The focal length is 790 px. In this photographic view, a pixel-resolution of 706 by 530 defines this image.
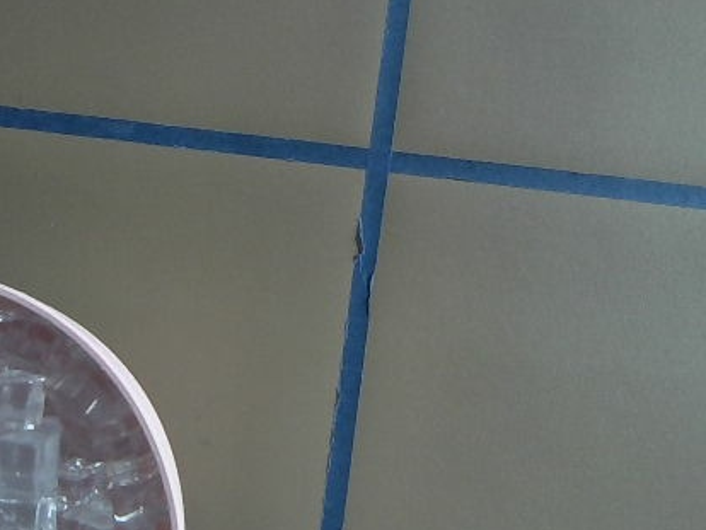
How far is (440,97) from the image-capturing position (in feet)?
1.207

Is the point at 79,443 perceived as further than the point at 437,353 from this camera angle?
No

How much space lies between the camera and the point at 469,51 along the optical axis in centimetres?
36.8

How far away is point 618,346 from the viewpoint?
14.52 inches

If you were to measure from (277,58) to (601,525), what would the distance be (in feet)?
0.855

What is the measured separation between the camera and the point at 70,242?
1.202 ft

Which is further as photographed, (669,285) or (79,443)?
(669,285)

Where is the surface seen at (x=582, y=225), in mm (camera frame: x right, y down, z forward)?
(105, -18, 368)

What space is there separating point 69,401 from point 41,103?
5.76 inches

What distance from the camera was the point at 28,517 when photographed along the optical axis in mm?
308

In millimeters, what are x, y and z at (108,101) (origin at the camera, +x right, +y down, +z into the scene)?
(-116, -78, 367)

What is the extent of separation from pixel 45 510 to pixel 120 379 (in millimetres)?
79

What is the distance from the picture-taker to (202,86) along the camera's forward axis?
14.44 inches

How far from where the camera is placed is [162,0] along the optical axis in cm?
36.7

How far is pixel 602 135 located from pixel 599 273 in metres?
0.063

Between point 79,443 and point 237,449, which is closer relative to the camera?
point 79,443

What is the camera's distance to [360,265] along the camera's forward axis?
36.8cm

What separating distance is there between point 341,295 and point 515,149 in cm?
10.5

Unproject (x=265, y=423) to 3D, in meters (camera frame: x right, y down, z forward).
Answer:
(-0.041, 0.074, 0.367)

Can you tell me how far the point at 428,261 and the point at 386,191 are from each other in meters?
0.038

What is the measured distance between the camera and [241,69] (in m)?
0.367
